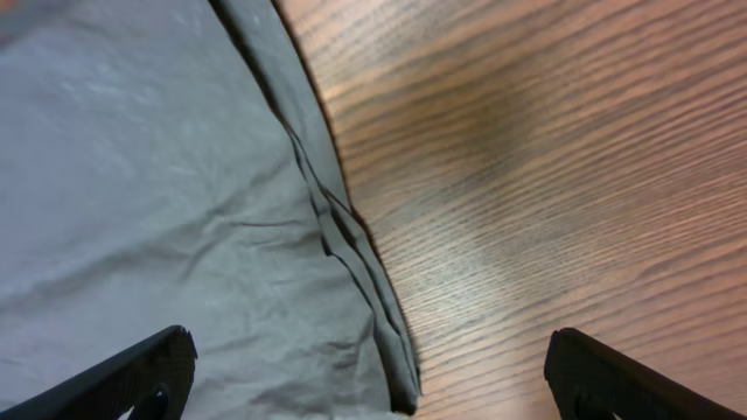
Prompt: Tell me the sideways distance I'd have to cover to line up with the grey cloth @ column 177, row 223. [centimeters]
Response: left by 12.2

Prompt: Moving forward 10 cm along where it's aimed, does the hand stay short of the grey cloth? Answer yes or no.
Response: yes

